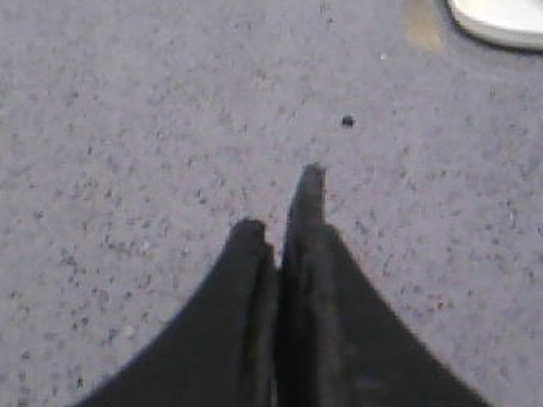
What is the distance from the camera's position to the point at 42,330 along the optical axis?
221 mm

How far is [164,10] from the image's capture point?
433 mm

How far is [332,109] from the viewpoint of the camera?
13.59 inches

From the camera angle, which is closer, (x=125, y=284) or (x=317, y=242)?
(x=317, y=242)

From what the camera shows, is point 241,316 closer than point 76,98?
Yes

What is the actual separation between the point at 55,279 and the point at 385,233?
10.8 cm

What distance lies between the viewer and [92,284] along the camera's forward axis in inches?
9.37

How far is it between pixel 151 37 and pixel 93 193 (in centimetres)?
14.5

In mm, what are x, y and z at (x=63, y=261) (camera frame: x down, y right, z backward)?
(17, -63, -245)

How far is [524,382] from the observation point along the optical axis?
218 mm

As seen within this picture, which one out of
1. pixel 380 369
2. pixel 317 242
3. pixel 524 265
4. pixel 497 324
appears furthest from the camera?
pixel 524 265

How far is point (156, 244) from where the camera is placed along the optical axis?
10.08 inches

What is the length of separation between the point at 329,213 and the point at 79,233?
8.4 cm

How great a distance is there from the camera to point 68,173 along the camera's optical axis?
286 millimetres

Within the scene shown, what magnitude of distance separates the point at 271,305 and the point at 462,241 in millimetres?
167

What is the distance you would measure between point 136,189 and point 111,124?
2.01 inches

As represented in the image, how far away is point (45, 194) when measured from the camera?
27.4cm

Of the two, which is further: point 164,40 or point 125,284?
point 164,40

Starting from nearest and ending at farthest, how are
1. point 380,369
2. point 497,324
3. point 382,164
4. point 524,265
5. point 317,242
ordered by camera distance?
point 380,369, point 317,242, point 497,324, point 524,265, point 382,164

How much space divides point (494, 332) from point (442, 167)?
9.2cm

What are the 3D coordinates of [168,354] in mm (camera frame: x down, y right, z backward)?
(15, -10, -83)

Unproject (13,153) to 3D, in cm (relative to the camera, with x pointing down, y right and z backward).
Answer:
(-1.9, -9.6, -29.6)

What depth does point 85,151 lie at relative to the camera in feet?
0.987
